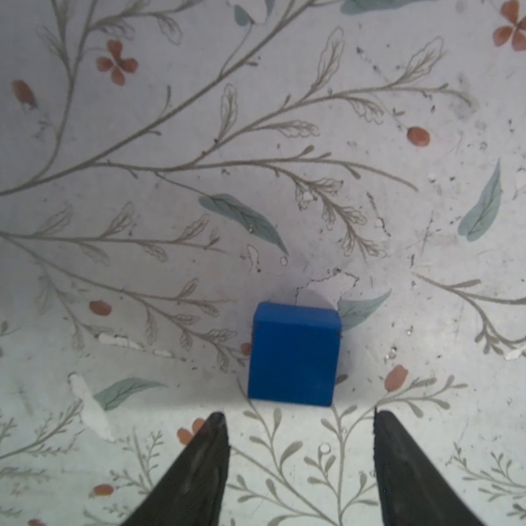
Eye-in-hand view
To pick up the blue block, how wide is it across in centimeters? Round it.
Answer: My estimate is 3 cm.
